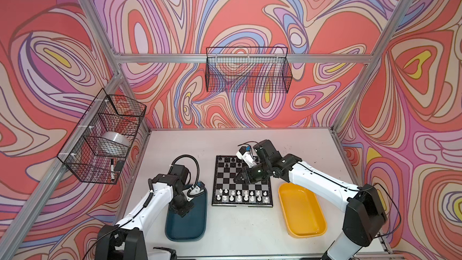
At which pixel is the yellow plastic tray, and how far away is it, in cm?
(304, 216), 89.7 cm
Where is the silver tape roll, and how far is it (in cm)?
(112, 139), 74.5 cm
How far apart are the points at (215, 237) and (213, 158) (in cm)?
41.7
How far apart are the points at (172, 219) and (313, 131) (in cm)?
97.4
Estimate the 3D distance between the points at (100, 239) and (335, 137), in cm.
129.4
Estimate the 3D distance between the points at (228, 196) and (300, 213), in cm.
33.5
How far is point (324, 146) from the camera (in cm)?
116.7
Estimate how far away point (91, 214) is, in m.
0.780
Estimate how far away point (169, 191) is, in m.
0.580
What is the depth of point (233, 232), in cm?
84.7
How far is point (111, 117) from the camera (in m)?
0.771
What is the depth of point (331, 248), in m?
0.633
